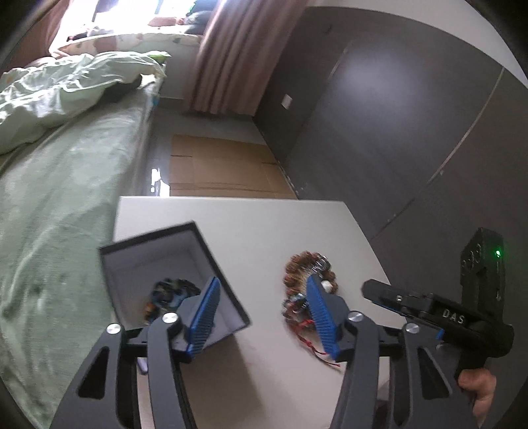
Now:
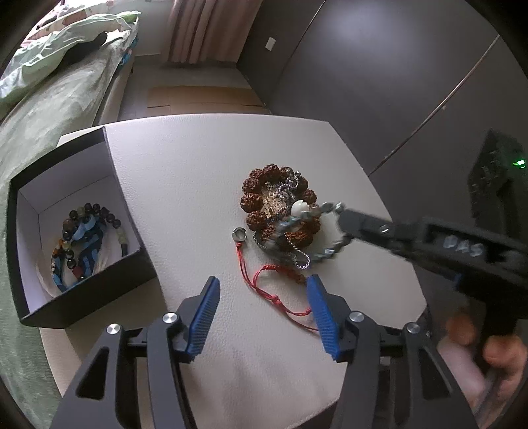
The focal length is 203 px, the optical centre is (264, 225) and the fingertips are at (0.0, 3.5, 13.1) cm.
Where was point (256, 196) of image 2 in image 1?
[295, 276]
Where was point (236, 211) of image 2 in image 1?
[281, 286]
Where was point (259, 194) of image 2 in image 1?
[298, 274]
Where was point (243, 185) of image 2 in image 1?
[286, 266]
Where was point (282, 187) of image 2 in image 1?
[314, 269]
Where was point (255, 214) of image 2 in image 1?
[294, 290]
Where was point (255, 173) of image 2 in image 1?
[295, 258]
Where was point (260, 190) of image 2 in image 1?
[298, 271]
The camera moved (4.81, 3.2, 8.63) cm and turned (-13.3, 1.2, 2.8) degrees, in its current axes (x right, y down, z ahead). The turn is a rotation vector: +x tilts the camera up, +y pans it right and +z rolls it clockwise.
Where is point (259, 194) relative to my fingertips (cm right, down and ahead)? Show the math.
Same point in image 1: (298, 274)
Lens distortion: small
Without the rotation = (298, 274) rotated by (13.3, -1.2, -2.8) degrees = (294, 224)
Shift in x = 294 - 259 = 35 px
Pixels from centre = 294 - 264 = 30 px
Depth = (focal length * move right - pixels from centre * move ahead) / shift = (203 * 4.81 - 30 * 8.63) / 35 = (976.43 - 258.9) / 35 = 717.53 / 35 = 20.5 cm
Right of the camera = (x - centre x) * depth / focal length = (259 - 264) * 20.5 / 203 = -0.5 cm
Down from the camera = (y - centre y) * depth / focal length = (194 - 225) * 20.5 / 203 = -3.1 cm
Offset = (right, down, depth) - fingertips = (-0.5, -3.1, 20.5) - (0.0, 3.5, 13.1) = (-0.5, -6.6, 7.4) cm
Between the fingers? no
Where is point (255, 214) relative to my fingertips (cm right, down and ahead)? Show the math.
Same point in image 1: (294, 290)
Lens distortion: too large to triangulate
Estimated depth ≈ 17.5 cm
Right of the camera = (x - centre x) * depth / focal length = (255 - 264) * 17.5 / 203 = -0.8 cm
Down from the camera = (y - centre y) * depth / focal length = (214 - 225) * 17.5 / 203 = -0.9 cm
Offset = (right, down, depth) - fingertips = (-0.8, -0.9, 17.5) - (0.0, 3.5, 13.1) = (-0.8, -4.4, 4.4) cm
Between the fingers? no
